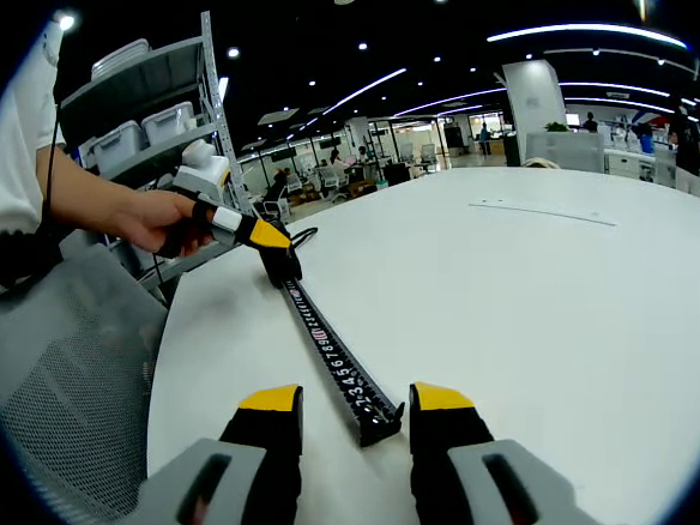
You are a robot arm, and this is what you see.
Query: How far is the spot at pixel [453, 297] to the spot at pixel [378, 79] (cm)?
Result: 539.9 cm.
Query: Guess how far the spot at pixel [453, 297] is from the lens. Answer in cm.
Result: 20.9 cm.
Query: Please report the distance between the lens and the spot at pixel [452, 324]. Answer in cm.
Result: 18.0 cm.
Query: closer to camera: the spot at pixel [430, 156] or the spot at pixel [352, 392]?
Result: The spot at pixel [352, 392].
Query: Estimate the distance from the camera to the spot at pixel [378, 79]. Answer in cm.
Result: 411.8 cm.
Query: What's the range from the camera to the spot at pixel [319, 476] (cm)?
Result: 9.6 cm.
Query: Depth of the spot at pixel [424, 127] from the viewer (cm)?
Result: 495.8 cm.
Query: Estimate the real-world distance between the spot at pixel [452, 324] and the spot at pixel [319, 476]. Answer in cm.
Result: 14.1 cm.
